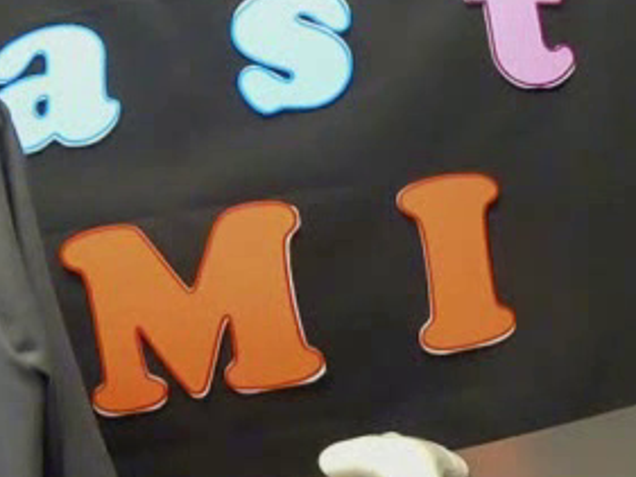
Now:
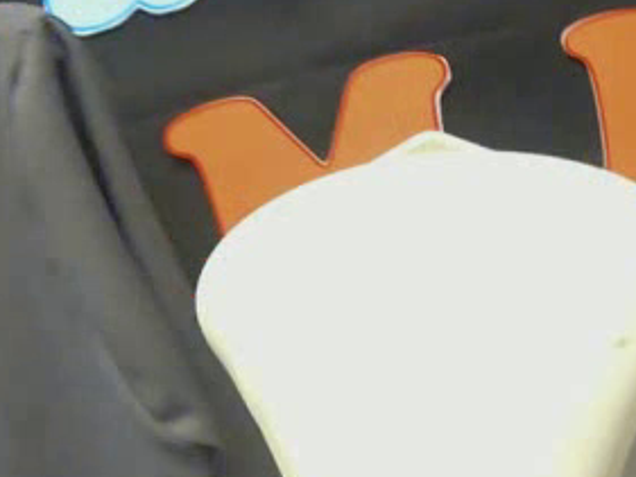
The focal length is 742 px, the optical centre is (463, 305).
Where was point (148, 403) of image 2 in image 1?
[12, 339]
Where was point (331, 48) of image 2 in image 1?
[206, 192]
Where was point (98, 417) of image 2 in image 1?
out of view
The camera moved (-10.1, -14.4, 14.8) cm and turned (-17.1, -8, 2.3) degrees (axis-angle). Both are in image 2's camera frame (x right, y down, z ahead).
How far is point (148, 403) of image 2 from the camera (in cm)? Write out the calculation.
Same point in image 1: (12, 339)
Lens distortion: too large to triangulate
Estimated depth ≈ 31.6 cm
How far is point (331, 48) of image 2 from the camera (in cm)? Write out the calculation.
Same point in image 1: (206, 192)
Lens distortion: too large to triangulate
Estimated depth ≈ 94.4 cm
